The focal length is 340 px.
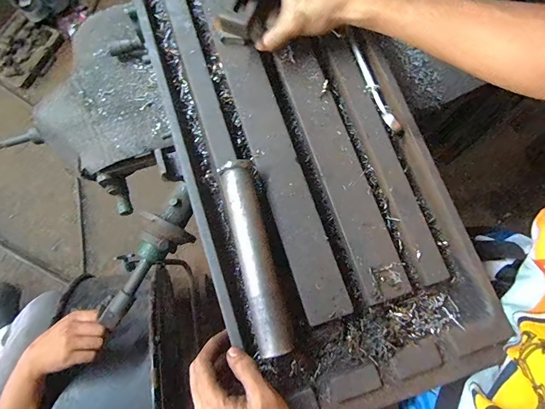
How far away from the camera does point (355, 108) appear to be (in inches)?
15.73

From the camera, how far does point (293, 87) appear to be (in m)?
0.401

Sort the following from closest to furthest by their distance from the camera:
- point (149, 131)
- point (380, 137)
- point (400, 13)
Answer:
1. point (400, 13)
2. point (380, 137)
3. point (149, 131)

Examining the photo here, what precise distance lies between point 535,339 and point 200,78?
412 mm

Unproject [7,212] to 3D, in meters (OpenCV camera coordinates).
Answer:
(-1.106, 0.033, 1.431)

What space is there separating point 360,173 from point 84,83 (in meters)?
0.492

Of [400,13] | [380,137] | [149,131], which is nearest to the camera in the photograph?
[400,13]

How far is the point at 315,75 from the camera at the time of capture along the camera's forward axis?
405 mm

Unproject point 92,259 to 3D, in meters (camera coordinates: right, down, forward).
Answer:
(-0.744, 0.226, 1.415)

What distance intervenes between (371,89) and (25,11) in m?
1.813

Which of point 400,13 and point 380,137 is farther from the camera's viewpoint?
point 380,137

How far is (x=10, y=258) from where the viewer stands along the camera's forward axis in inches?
54.07

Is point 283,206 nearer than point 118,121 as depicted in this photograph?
Yes

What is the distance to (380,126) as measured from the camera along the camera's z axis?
0.390 meters

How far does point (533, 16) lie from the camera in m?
0.303

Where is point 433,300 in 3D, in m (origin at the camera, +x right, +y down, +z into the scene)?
(0.174, 0.104, 0.371)

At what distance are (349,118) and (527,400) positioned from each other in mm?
313

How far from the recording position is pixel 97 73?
586mm

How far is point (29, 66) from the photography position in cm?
154.3

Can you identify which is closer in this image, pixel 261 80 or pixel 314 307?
pixel 314 307

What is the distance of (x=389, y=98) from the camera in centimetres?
40.7

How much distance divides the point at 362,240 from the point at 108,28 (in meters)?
0.581

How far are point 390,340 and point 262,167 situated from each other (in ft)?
0.733
